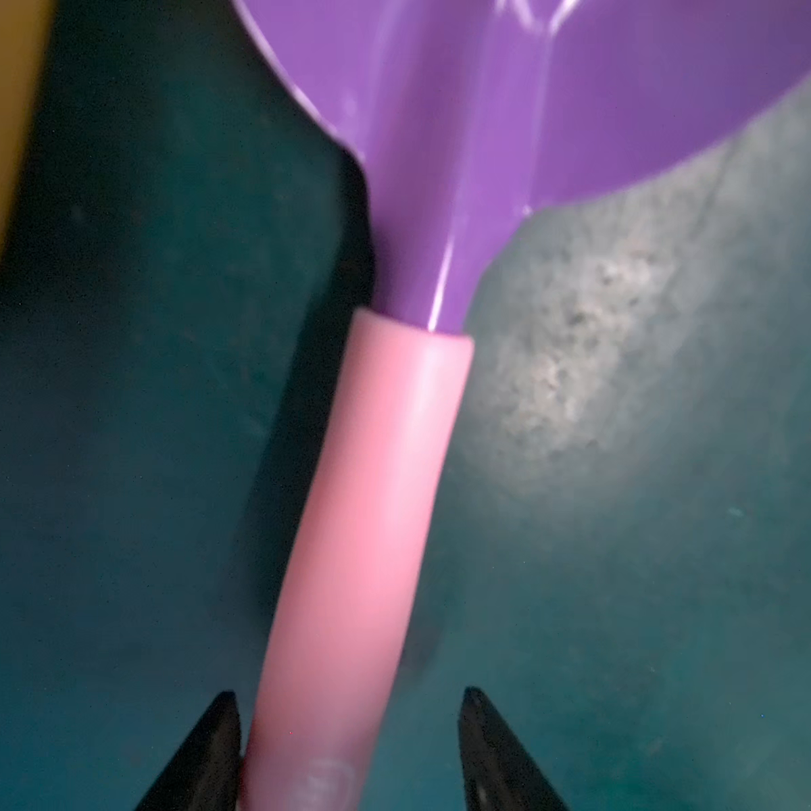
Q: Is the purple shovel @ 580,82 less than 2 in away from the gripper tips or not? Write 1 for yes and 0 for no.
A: 0
